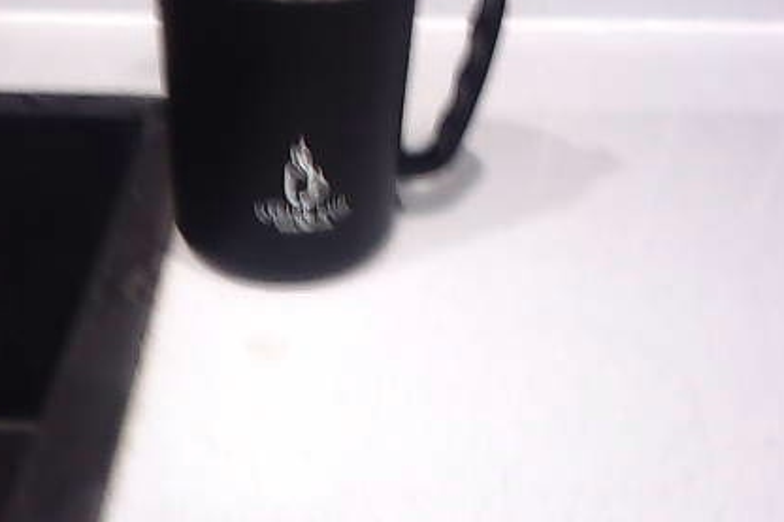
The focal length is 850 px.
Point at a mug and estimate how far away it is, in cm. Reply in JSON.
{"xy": [287, 4], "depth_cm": 24.2}
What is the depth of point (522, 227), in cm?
34.0
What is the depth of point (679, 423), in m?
0.256
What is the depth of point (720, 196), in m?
0.359
